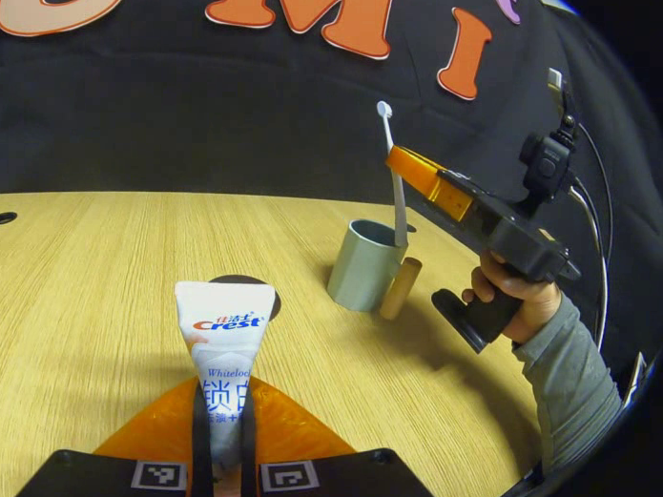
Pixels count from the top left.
The distance from the spot at (367, 297) to the desk near (23, 320) is 39.5 centimeters.
The toothpaste near (222, 338) lies at a distance from the cup near (364, 266) of about 26.0 centimeters.
Ranking the cup near (364, 266) and the spot at (383, 168) by depth, the farther comes out as the spot at (383, 168).
